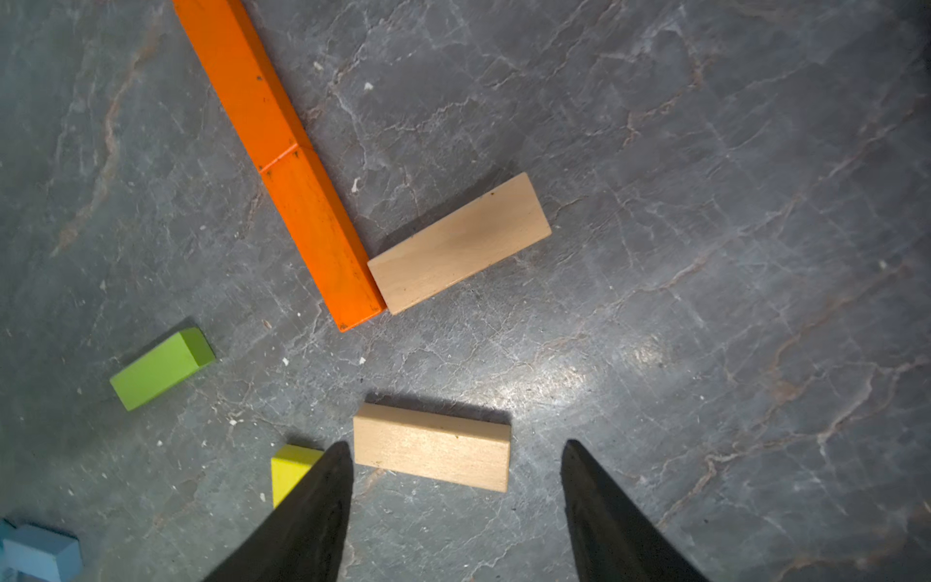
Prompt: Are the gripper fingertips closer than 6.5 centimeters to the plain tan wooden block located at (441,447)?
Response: No

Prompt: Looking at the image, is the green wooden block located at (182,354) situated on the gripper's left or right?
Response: left

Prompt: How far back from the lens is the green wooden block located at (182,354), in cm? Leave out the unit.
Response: 21.0

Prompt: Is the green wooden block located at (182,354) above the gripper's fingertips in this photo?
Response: Yes

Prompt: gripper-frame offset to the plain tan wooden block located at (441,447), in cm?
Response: 1.0 left / 7.0 down / 6.2 forward

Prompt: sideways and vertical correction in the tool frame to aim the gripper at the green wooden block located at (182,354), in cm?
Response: 17.9 left / 4.5 down

